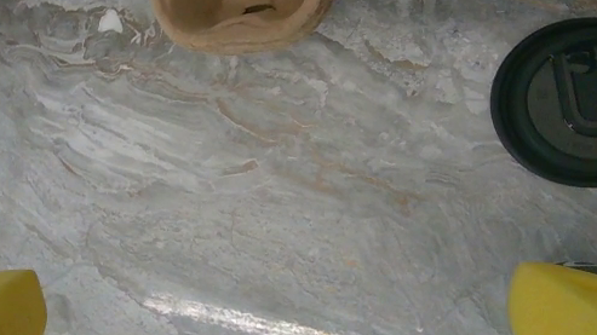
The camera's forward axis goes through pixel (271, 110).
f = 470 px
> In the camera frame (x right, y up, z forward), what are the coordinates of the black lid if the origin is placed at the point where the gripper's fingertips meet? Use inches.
6.1, 1.5, 5.6
